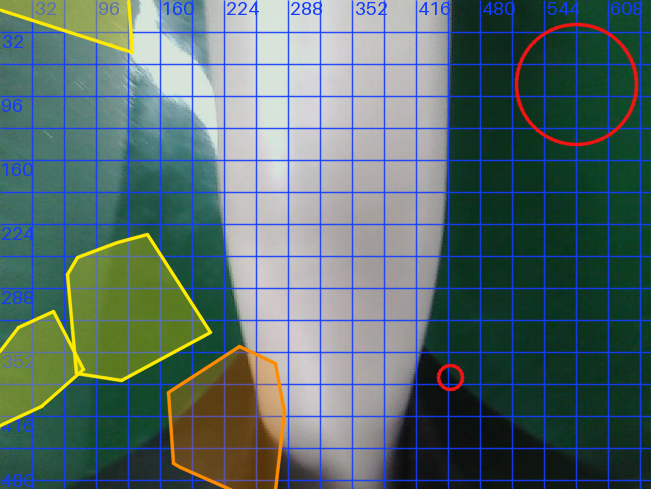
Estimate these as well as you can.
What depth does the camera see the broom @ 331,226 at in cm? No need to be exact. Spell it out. Eight centimetres
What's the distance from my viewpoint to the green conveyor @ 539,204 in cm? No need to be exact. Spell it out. Twenty-three centimetres
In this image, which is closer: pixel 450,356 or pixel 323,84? Pixel 323,84
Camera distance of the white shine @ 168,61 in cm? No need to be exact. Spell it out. Twenty-five centimetres
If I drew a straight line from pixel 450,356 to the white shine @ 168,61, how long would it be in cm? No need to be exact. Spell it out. Twenty centimetres
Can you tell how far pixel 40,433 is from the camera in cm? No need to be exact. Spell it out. Twenty-eight centimetres
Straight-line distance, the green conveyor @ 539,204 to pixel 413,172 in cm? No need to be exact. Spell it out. Eighteen centimetres
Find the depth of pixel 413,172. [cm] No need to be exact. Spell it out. Eight centimetres
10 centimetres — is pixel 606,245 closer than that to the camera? No
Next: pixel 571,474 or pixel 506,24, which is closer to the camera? Pixel 571,474
